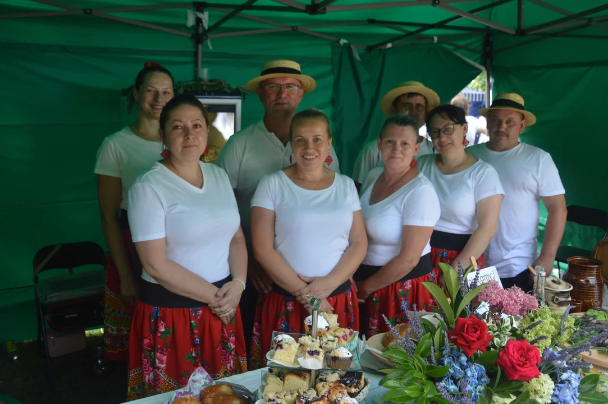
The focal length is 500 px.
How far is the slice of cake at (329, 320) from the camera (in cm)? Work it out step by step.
Edge pixels: (318, 314), (337, 318)
Real size ~ 6.0 cm
Size in pixels = sqrt((337 - 318)**2 + (318 - 314)**2) = 19 px
Distance = focal length * real size / size in pixels = 500 * 6.0 / 19 = 157.9 cm
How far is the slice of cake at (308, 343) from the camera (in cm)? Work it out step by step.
Edge pixels: (298, 343), (319, 343)
Real size ~ 6.0 cm
Size in pixels = 319 - 298 = 21 px
Distance = focal length * real size / size in pixels = 500 * 6.0 / 21 = 142.9 cm
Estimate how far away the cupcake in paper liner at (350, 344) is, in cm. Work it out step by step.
Edge pixels: (358, 332), (345, 347)
Real size ~ 5.9 cm
Size in pixels = sqrt((358 - 345)**2 + (347 - 332)**2) = 20 px
Distance = focal length * real size / size in pixels = 500 * 5.9 / 20 = 147.5 cm
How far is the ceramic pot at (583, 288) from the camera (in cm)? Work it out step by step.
Edge pixels: (582, 256), (582, 312)
Real size ~ 22.7 cm
Size in pixels = 312 - 256 = 56 px
Distance = focal length * real size / size in pixels = 500 * 22.7 / 56 = 202.7 cm
